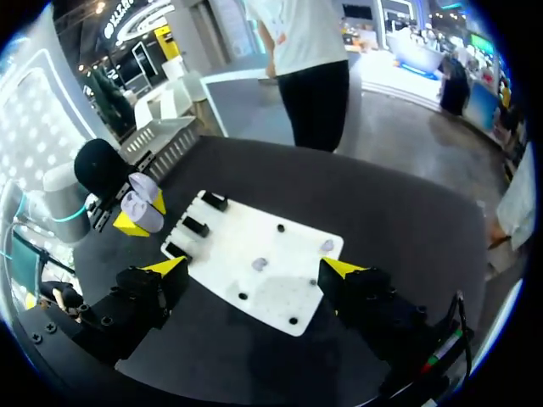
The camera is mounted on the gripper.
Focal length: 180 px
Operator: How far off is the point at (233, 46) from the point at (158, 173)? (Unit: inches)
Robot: 120.5 inches
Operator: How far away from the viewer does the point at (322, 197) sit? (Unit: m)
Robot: 0.302 metres
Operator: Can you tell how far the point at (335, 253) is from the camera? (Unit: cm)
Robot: 23.7 centimetres
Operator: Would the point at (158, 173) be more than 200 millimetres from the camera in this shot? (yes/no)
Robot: Yes
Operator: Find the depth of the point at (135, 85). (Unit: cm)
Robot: 329.9 centimetres
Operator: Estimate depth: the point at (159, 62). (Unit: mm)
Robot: 3117 millimetres
